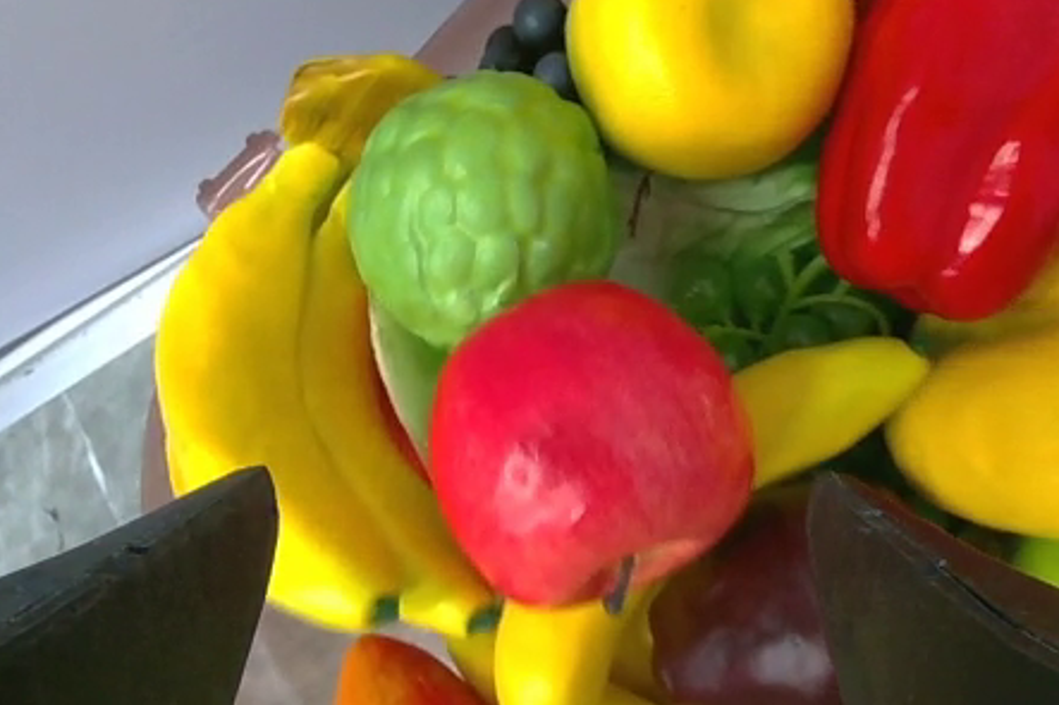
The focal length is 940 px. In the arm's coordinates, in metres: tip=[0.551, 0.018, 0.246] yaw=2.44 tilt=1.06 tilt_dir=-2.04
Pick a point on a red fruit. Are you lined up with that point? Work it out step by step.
Red fruit: at (577, 433)
Going straight down, the gripper lands at: (643, 499)
Offset right in the picture ≈ -0.013 m
Offset up in the picture ≈ 0.014 m
Picture right, in the arm's axes = (cos(yaw), sin(yaw)) = (cos(2.44), sin(2.44)) = (-0.764, 0.645)
Picture up, in the arm's axes = (-sin(yaw), cos(yaw)) = (-0.645, -0.764)
Move = offset right × picture right + offset up × picture up = -0.013 × (-0.764, 0.645) + 0.014 × (-0.645, -0.764) = (0.001, -0.019) m
New position = tip + move = (0.551, 0.018) + (0.001, -0.019) = (0.552, -0.001) m
Length of the move = √(0.001² + (-0.019)²) = 0.019 m
Lined up (within 0.02 m)? 0.019 < 0.02, so yes
